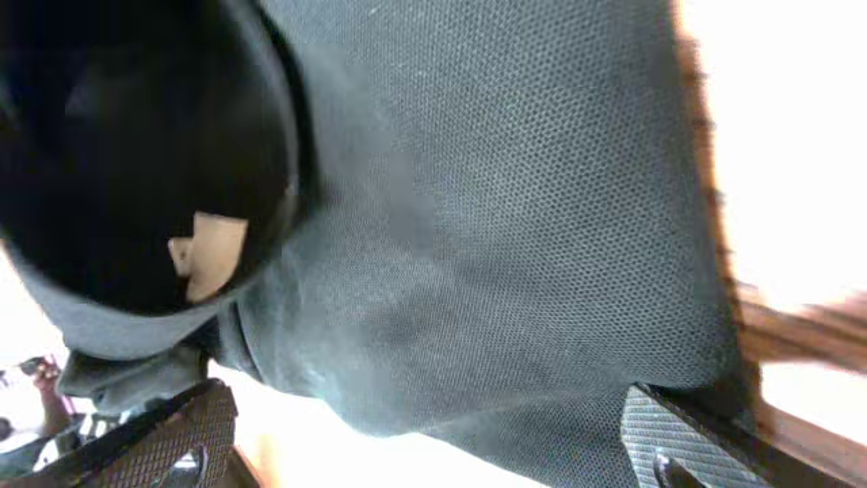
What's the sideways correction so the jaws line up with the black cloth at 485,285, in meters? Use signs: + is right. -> 0.014
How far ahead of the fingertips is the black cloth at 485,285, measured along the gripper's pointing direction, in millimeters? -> 25
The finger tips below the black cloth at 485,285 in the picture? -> yes
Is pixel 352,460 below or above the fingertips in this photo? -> below
